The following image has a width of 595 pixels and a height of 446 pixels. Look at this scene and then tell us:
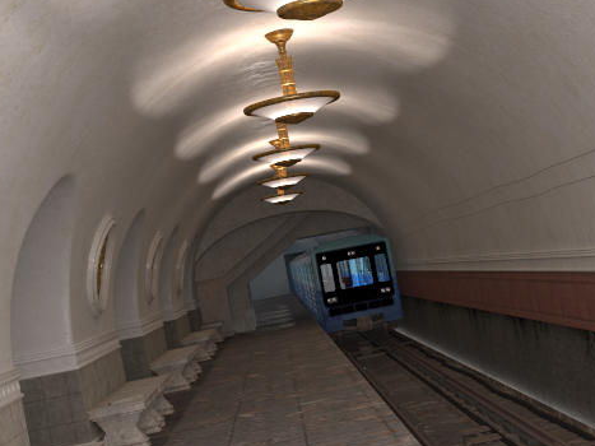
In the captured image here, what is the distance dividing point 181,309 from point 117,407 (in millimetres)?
13912

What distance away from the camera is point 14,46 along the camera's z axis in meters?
7.12

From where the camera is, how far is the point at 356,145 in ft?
70.0

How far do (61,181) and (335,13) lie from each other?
10.2 ft

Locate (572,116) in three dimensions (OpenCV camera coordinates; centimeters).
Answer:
(260, -101, 1052)

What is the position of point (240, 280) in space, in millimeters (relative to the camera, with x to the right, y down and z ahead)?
(-1655, 1692, 33166)

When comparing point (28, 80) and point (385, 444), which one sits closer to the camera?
point (28, 80)

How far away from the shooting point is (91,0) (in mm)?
7660

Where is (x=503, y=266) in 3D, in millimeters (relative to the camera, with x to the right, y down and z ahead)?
(3058, 651, 16567)

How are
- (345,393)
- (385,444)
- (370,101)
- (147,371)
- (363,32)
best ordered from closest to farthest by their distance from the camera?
(385,444)
(363,32)
(345,393)
(370,101)
(147,371)

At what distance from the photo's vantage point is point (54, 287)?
39.7 feet

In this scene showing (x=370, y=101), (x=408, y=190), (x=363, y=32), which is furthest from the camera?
(x=408, y=190)

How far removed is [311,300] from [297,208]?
21.1 feet

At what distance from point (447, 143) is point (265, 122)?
3.67 metres

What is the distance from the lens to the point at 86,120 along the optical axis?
33.1 feet

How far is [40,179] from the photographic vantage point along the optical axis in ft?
31.6

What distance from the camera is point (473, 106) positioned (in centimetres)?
1316

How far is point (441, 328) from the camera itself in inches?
995

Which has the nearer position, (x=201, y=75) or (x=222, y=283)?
(x=201, y=75)

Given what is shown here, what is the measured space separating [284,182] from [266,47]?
878 cm

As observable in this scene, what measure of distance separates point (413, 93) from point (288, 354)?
820 cm

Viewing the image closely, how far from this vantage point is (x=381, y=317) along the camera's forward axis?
31.1m

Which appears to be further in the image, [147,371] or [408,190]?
[408,190]
